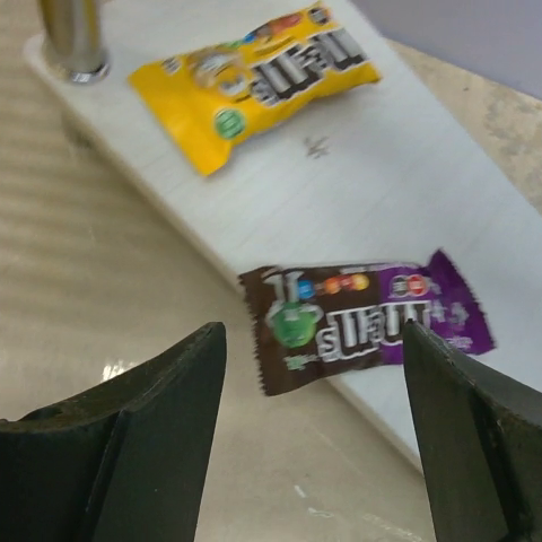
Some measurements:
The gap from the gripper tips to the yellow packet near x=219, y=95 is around 5.5 in.
